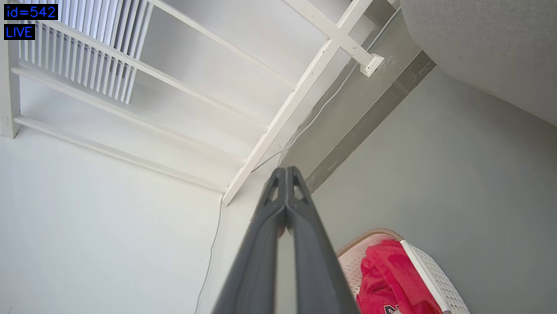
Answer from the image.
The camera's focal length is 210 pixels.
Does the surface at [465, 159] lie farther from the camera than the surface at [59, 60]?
no

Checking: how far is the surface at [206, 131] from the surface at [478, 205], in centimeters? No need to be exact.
99 centimetres

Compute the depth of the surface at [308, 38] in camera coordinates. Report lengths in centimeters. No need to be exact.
88 centimetres

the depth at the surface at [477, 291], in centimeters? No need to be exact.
35 centimetres

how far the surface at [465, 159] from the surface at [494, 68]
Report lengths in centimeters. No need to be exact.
25 centimetres

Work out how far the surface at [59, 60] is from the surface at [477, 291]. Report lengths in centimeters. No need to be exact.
134 centimetres

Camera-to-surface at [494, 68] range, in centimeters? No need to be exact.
26 centimetres

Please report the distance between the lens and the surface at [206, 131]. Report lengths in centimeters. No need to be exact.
103 centimetres

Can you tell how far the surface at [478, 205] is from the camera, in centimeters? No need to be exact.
39 centimetres

